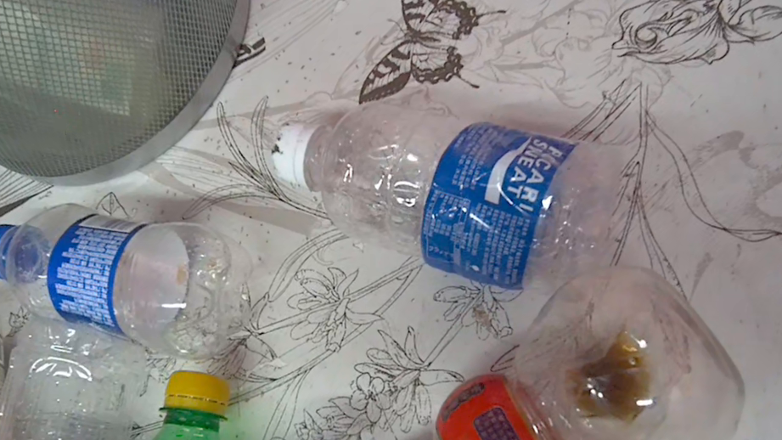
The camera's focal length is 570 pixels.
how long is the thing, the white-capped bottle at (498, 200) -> 161mm
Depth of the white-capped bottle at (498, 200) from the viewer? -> 232mm
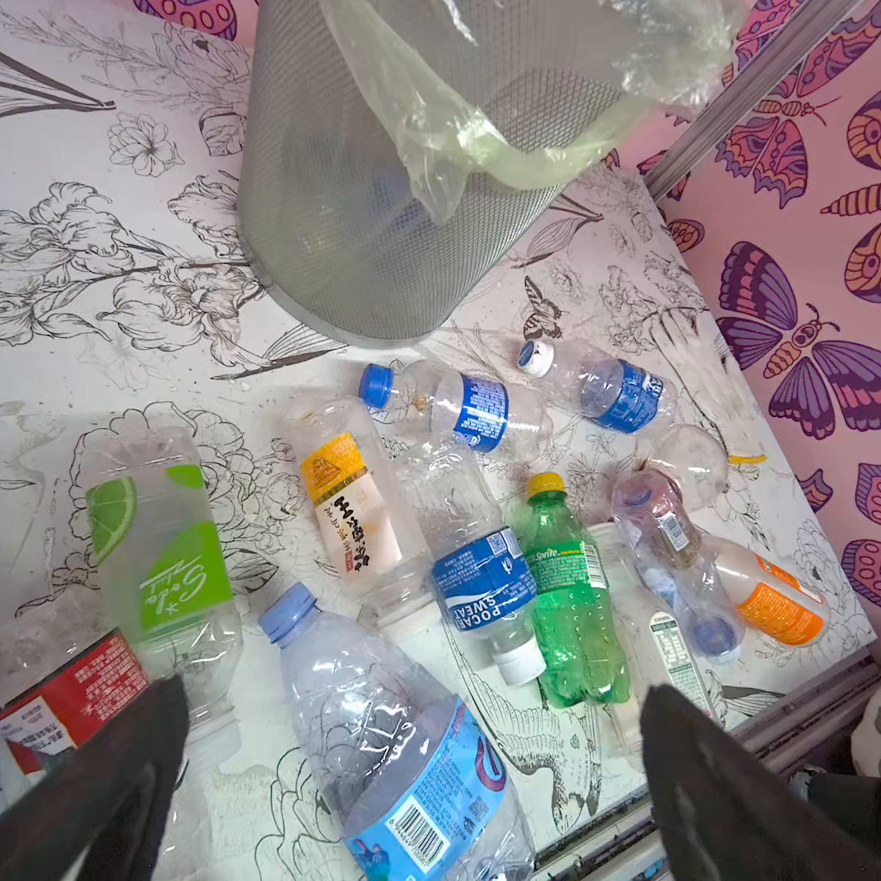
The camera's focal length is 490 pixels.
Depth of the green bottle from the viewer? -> 334mm
